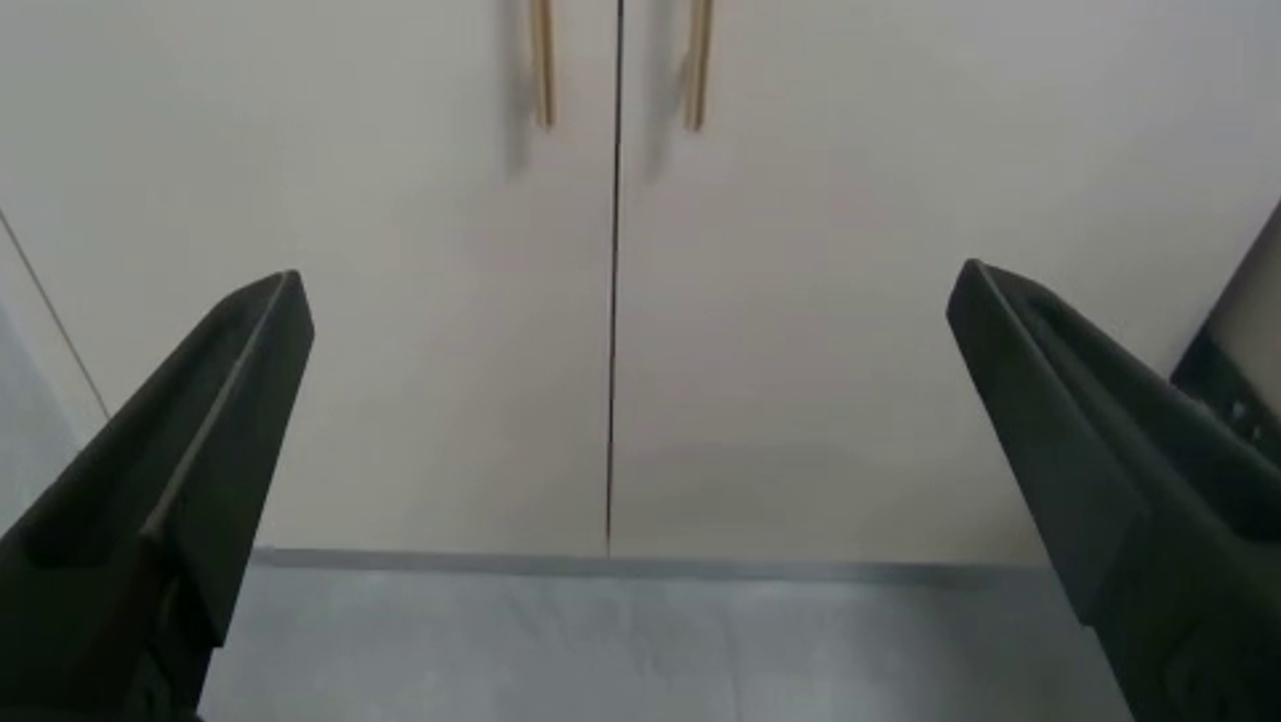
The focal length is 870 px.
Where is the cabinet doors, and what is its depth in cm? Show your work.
Position in the image: (920, 243)
Edge pixels: (624, 205), (1277, 205)
Span in pixels = 1277 − 624 = 653 px
Actual span ≈ 39.9 cm
Depth = focal length × actual span ÷ span in pixels = 870 × 39.9 ÷ 653 = 53.2 cm
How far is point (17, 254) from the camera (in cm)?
54.9
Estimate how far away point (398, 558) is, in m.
0.89
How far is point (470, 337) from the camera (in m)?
0.59
